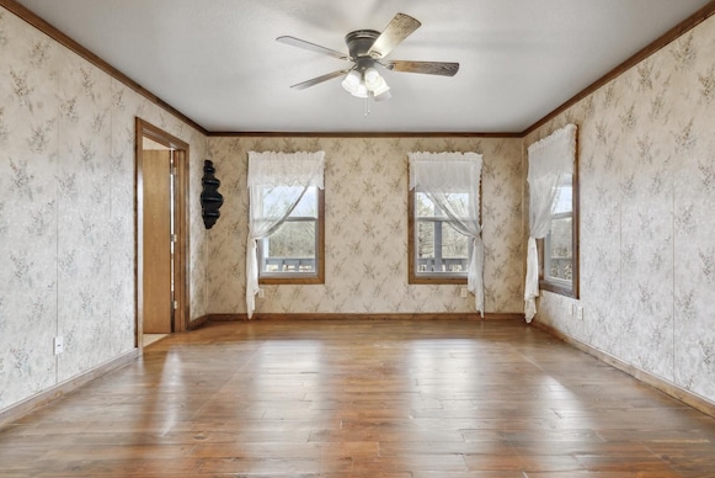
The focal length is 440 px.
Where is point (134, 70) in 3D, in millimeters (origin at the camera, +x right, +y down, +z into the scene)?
(-1906, -1439, 3849)

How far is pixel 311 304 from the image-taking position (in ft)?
19.7

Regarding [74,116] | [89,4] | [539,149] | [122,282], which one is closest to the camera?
[89,4]

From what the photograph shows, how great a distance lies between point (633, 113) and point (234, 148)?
4642 mm

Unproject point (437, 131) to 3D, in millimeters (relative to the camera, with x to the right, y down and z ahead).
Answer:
(1070, -1435, 5888)

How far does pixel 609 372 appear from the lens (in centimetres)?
358

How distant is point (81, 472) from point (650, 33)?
169 inches

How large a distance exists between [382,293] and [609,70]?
3.61 metres

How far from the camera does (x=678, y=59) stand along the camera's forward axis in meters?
2.97

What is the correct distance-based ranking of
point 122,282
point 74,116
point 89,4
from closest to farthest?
point 89,4 < point 74,116 < point 122,282

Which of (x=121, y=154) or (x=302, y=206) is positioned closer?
(x=121, y=154)

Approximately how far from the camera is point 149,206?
530 centimetres

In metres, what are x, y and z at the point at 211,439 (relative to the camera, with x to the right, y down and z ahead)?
(-0.80, 1.09, 2.43)

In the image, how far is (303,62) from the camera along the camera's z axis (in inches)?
141

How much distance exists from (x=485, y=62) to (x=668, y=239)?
1.89 meters

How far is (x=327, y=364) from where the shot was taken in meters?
3.88

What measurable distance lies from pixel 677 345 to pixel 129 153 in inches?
185

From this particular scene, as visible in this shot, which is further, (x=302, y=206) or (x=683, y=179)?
(x=302, y=206)

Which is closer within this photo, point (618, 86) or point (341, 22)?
point (341, 22)

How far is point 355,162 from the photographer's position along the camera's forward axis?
600 cm

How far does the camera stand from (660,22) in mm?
2894

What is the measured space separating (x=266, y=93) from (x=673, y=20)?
332 cm

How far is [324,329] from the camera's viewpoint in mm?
5366
